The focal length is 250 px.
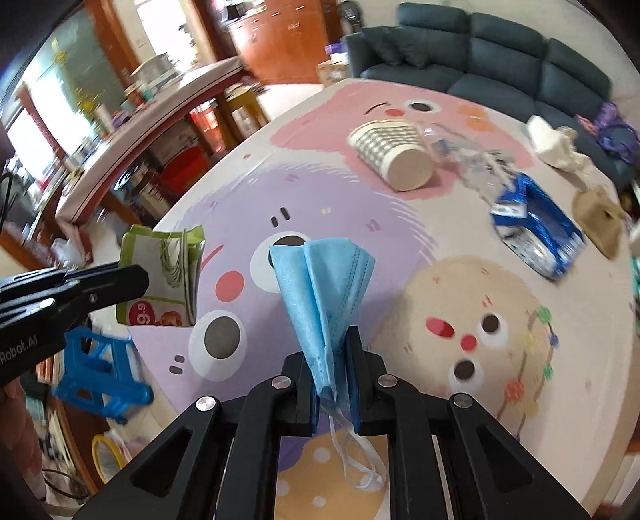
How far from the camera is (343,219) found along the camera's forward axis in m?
0.225

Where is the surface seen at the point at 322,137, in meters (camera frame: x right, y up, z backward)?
(-0.011, 0.195, -0.306)

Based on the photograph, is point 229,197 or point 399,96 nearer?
point 229,197

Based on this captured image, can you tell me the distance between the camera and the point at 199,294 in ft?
0.708

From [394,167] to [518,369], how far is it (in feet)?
0.661

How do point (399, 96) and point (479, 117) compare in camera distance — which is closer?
point (479, 117)

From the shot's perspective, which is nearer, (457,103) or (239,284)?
(239,284)

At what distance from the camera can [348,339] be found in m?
0.106

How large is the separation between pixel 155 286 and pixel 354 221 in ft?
0.564

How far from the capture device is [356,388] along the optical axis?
3.16 inches

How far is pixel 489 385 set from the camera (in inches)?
5.32

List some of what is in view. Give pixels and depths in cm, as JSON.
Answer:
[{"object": "mask", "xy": [324, 288], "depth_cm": 11.4}]

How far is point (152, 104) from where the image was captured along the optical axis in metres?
0.788

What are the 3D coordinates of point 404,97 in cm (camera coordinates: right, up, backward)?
(13.3, 32.2, -34.5)

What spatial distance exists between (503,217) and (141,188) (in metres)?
1.684

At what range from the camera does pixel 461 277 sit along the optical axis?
0.177 metres

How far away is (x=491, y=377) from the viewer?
0.137 m

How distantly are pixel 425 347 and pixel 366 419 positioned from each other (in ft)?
0.355
